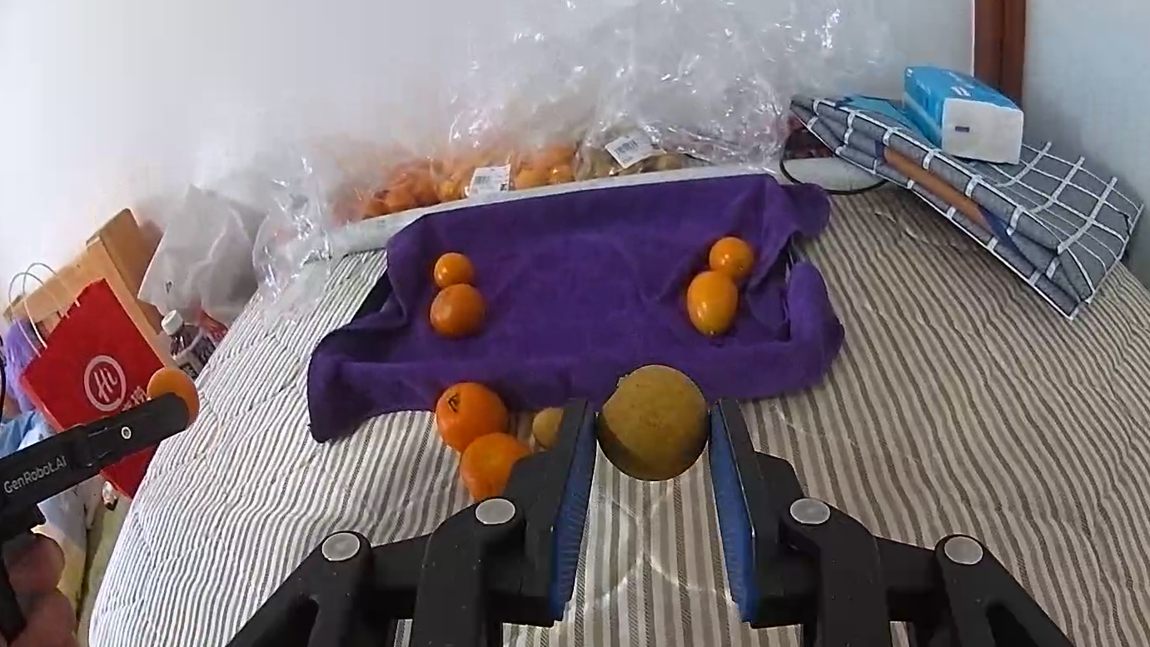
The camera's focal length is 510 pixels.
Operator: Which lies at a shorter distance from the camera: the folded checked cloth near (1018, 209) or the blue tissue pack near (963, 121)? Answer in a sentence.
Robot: Of the folded checked cloth near (1018, 209) and the blue tissue pack near (963, 121), the one in front from the camera's view is the folded checked cloth.
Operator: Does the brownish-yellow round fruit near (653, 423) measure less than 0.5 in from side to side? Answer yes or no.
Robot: no
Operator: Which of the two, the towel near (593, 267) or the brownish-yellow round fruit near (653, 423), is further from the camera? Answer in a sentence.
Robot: Comparing the brownish-yellow round fruit near (653, 423) and the towel near (593, 267), the more distant object is the towel.
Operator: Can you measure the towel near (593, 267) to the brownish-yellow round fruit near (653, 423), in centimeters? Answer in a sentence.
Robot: Measured point to point, the towel near (593, 267) and the brownish-yellow round fruit near (653, 423) are 29.9 cm apart.
